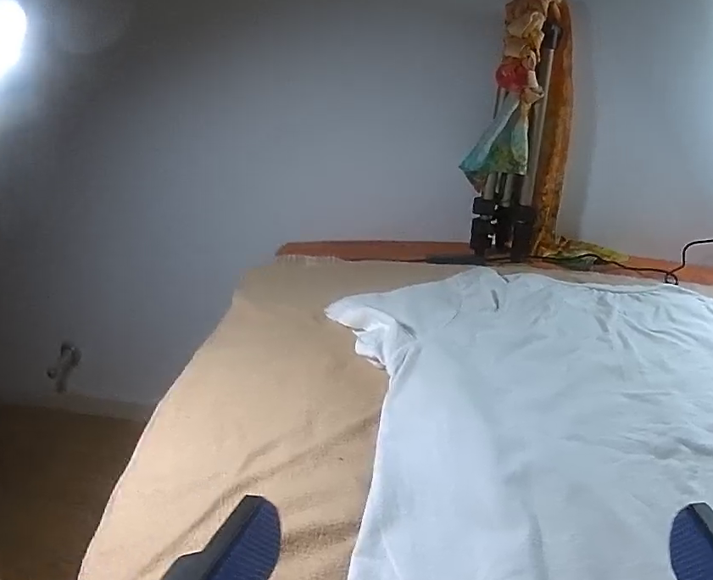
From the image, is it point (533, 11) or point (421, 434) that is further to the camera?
point (533, 11)

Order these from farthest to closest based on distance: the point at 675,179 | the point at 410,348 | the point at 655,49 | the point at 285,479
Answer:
the point at 675,179, the point at 655,49, the point at 410,348, the point at 285,479

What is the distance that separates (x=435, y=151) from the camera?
2.083 feet

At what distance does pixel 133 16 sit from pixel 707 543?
0.801 m

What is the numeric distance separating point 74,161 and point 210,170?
0.254 m

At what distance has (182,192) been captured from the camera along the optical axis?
0.716 m

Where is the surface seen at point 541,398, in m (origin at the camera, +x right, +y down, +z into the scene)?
(0.141, 0.083, 0.373)

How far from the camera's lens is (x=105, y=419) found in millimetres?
916

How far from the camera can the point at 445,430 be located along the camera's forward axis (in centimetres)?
34.8

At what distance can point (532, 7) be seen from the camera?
490mm

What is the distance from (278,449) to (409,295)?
0.233m

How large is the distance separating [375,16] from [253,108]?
0.640ft

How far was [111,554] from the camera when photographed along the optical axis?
264 millimetres

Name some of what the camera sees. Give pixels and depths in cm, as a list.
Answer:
- white T-shirt (574, 487): 29.0 cm
- tan blanket (260, 411): 38.0 cm

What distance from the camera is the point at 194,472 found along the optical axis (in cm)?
32.5

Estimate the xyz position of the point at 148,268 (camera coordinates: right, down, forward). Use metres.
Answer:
(-0.331, -0.040, 0.777)

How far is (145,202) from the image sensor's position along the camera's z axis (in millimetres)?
730

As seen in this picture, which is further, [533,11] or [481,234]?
[481,234]
